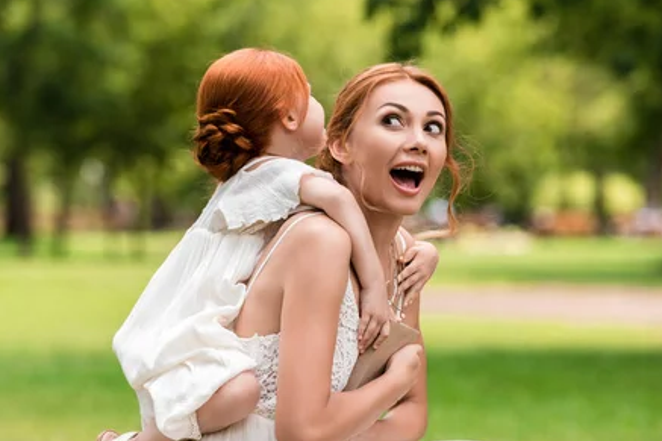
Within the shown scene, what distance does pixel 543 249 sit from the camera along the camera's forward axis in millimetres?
68132

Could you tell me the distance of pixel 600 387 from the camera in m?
15.8

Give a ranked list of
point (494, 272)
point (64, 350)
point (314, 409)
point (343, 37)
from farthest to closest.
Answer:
point (343, 37) > point (494, 272) > point (64, 350) > point (314, 409)

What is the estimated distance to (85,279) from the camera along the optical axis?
35030 mm

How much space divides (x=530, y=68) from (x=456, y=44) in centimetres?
356

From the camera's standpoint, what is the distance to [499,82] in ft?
236

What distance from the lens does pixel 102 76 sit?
44.9m

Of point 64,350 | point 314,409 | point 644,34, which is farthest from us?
point 644,34

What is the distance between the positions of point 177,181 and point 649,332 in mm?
48104

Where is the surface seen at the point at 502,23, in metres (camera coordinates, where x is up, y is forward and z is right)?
(6.34, 49.19, 5.51)

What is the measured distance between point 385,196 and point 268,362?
1.81ft

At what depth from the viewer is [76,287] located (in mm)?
32189

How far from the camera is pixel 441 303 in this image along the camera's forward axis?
29560mm

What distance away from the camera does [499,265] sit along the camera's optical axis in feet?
160

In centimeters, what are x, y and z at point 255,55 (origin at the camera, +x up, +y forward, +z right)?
(41, 375, -19)

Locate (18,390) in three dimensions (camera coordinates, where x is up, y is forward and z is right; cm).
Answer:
(-170, 1517, -312)

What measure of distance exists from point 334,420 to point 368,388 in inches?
6.6

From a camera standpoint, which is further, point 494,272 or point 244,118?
point 494,272

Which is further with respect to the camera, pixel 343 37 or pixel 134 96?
pixel 343 37

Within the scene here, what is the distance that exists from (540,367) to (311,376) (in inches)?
575

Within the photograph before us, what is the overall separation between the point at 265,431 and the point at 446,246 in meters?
65.7

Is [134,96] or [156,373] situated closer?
[156,373]

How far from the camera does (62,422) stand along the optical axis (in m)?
12.7
